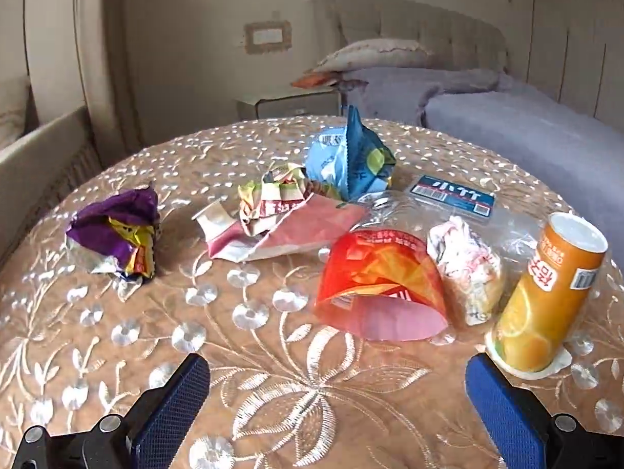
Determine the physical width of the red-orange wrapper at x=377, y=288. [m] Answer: Roughly 0.071 m.
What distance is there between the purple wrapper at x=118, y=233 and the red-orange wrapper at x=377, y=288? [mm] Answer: Roughly 208 mm.
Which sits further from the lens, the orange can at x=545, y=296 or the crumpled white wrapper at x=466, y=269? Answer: The crumpled white wrapper.
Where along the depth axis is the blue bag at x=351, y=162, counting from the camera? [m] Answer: Roughly 0.263 m.
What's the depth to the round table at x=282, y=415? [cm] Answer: Roughly 14.8 cm.
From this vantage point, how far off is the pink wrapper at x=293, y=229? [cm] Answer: Roughly 20.9 cm.
